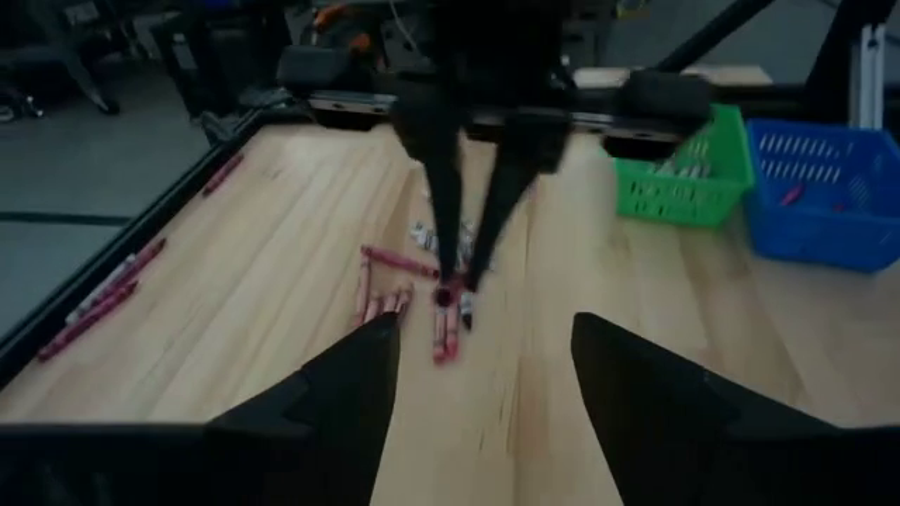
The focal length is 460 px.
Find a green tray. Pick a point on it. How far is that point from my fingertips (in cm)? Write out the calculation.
Where the fingertips would meet: at (495, 336), depth ≈ 11.0 cm
Green tray: at (664, 196), depth ≈ 40.2 cm
Ahead = object depth - fingertip depth = 40.2 - 11.0 = 29.2 cm
Right of the fingertips ≈ 17.8 cm
Down from the fingertips ≈ -7.3 cm
Straight-line distance = √(ahead² + right² + down²) = √(29.2² + 17.8² + (-7.3)²) = 35.0 cm
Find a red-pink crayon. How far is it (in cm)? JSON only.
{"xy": [94, 315], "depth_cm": 38.7}
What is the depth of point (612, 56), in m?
2.750
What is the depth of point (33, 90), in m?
3.014
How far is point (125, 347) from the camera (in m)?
0.363
